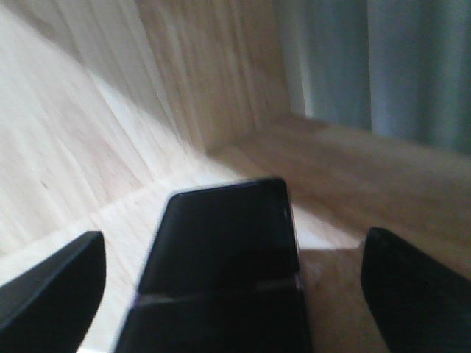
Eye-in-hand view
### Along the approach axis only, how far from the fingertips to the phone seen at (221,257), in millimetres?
17 millimetres from the fingertips.

